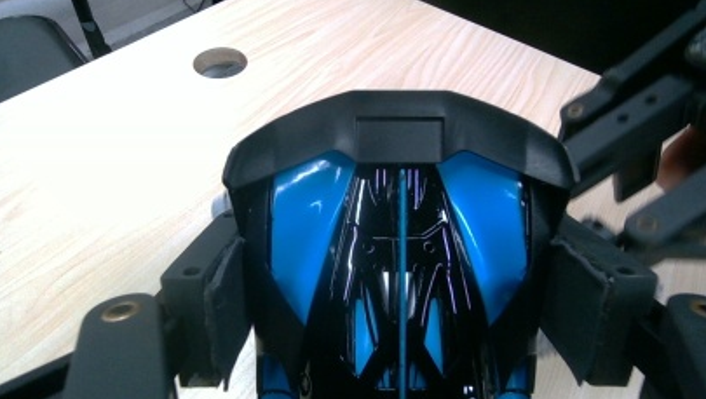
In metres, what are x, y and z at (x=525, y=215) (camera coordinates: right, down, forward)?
(0.033, 0.003, 0.072)

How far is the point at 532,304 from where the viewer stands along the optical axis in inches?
2.97

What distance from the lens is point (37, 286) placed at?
218 millimetres

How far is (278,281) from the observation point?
7.6 centimetres

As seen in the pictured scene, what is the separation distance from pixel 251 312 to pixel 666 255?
0.378 ft

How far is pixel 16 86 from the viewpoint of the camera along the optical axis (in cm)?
64.0

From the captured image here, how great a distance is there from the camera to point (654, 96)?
0.13m

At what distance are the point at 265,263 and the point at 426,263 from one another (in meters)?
0.03

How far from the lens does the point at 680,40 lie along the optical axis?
129 millimetres

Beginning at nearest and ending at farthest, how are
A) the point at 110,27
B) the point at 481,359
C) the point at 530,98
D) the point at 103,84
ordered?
the point at 481,359
the point at 103,84
the point at 530,98
the point at 110,27

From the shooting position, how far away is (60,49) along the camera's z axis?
2.335 ft

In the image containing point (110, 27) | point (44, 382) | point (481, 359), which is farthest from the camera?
point (110, 27)

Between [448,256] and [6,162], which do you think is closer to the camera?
[448,256]

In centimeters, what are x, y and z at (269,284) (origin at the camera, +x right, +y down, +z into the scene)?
(-1.7, 1.7, 7.7)

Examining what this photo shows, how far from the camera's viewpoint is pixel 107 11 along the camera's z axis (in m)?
1.44

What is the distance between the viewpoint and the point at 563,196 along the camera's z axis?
0.242 ft

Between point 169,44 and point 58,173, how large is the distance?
0.17 m

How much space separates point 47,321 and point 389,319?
225 millimetres

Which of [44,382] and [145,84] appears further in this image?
[145,84]

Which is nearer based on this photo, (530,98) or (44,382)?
(44,382)

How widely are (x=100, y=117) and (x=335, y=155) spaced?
1.013 ft

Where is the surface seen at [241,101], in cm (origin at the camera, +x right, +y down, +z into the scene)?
(-9.7, -8.5, 32.9)

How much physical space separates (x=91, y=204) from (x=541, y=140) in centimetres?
28.0
